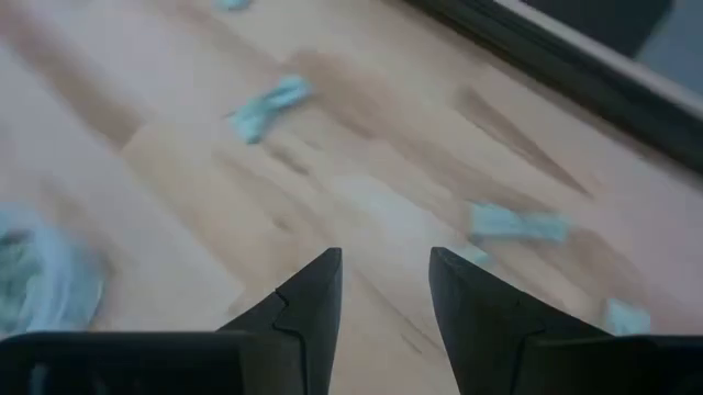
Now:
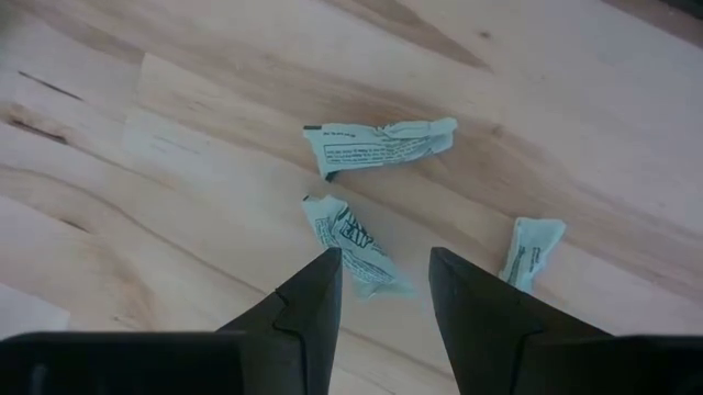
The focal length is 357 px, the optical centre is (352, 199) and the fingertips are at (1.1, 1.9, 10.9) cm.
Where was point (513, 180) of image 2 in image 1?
[605, 274]
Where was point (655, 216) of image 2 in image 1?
out of view
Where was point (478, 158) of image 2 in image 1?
[581, 253]
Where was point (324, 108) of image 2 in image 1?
[480, 195]
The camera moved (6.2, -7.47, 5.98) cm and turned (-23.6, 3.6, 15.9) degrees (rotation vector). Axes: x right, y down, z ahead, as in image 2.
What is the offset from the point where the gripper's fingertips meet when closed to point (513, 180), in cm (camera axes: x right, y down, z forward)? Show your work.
Match in image 1: (605, 274)
Lens distortion: small
Corrected for the turn = (605, 274) rotated by (23.6, -3.6, -15.9) degrees = (572, 57)
Shift in y = 57 - 180 = -123 px
Pixels from centre = 57 - 199 = -142 px
Depth = (focal length * move down - pixels from centre * move ahead) / shift = (357 * (-7.47) - (-142) * 5.98) / (-123) = (-2666.79 - (-849.16)) / (-123) = -1817.63 / (-123) = 14.8 cm
Right of the camera = (x - centre x) * depth / focal length = (513 - 352) * 14.8 / 357 = 6.7 cm
Down from the camera = (y - centre y) * depth / focal length = (180 - 199) * 14.8 / 357 = -0.8 cm
From the fingertips = (right, down, depth) - fingertips = (6.7, -0.8, 14.8) - (1.1, 1.9, 10.9) = (5.6, -2.7, 3.9) cm
Would closing now pinch that exact spot? no
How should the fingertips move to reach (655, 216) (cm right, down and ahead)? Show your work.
Match in image 1: out of view, so can't triangulate
Depth by eye ≈ 14.6 cm
Right of the camera = (x - centre x) * depth / focal length = (655 - 352) * 14.6 / 357 = 12.4 cm
Down from the camera = (y - centre y) * depth / focal length = (216 - 199) * 14.6 / 357 = 0.7 cm
From the fingertips = (right, down, depth) - fingertips = (12.4, 0.7, 14.6) - (1.1, 1.9, 10.9) = (11.3, -1.2, 3.7) cm
Would closing now pinch that exact spot? no
